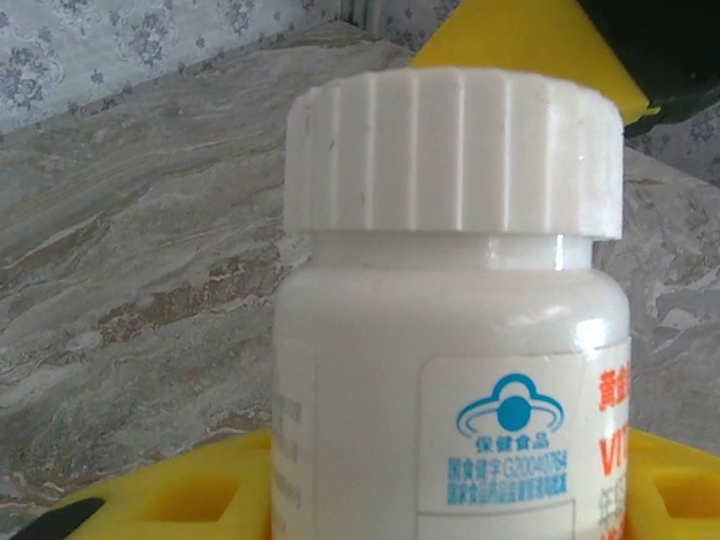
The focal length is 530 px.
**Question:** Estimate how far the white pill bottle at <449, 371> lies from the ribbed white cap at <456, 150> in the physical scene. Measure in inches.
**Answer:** Approximately 0.8 inches.

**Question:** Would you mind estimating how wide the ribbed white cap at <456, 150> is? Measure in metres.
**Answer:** Approximately 0.015 metres.

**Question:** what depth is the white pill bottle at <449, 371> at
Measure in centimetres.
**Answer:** Approximately 4.7 centimetres.

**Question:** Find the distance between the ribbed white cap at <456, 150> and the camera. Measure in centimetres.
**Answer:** Approximately 4.8 centimetres.

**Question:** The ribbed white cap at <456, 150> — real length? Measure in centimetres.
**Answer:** Approximately 3.8 centimetres.

